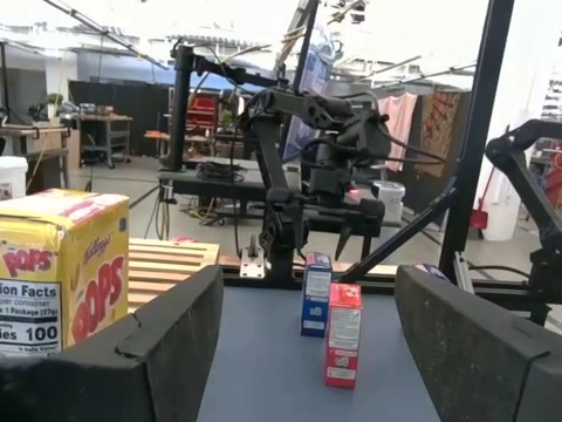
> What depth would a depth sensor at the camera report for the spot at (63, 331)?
About 14.5 centimeters.
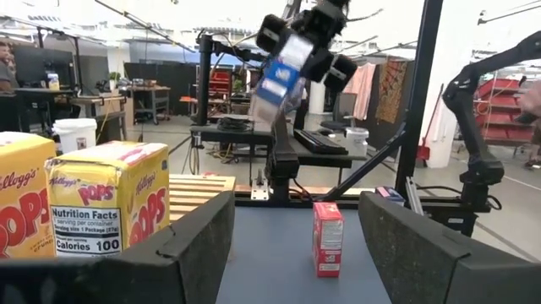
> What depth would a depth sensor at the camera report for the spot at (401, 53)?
About 488.3 centimeters.
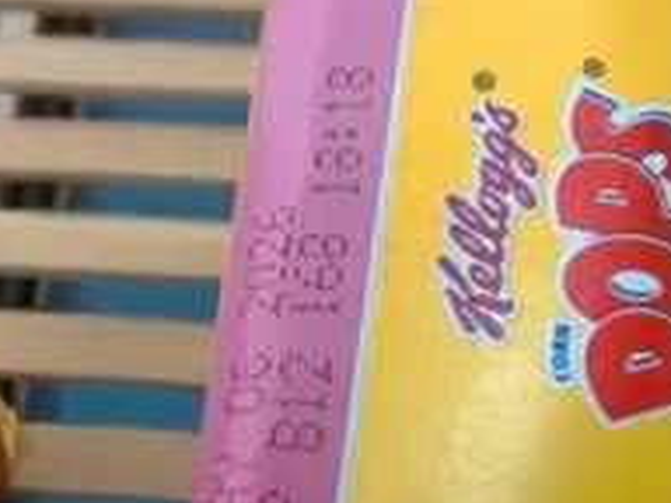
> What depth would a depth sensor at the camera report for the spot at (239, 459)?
About 7.5 centimeters.
